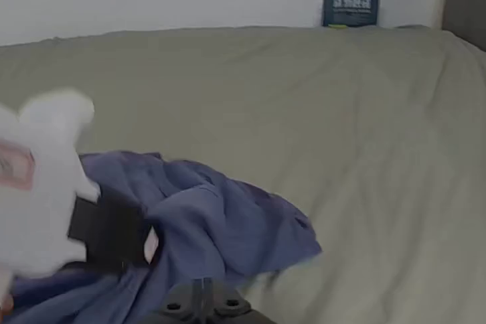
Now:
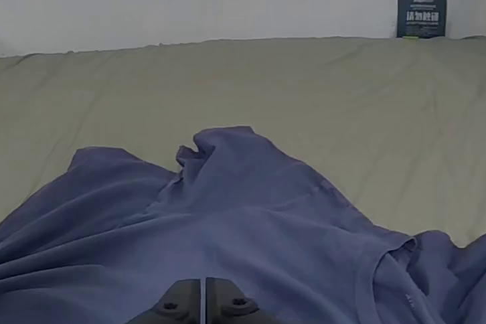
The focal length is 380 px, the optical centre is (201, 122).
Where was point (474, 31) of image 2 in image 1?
[411, 19]
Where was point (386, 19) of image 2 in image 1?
[310, 6]
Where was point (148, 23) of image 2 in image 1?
[47, 14]
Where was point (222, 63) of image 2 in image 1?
[115, 60]
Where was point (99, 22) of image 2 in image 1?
out of view
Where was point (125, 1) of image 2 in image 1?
out of view
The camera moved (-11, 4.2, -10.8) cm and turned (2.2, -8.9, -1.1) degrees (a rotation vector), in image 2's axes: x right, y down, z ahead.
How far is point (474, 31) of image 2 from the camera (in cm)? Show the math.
Match in image 1: (411, 19)
Lens distortion: too large to triangulate
Depth ≈ 104.0 cm
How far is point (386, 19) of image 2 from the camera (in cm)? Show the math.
Match in image 1: (310, 6)
Lens distortion: too large to triangulate
Depth ≈ 109.4 cm
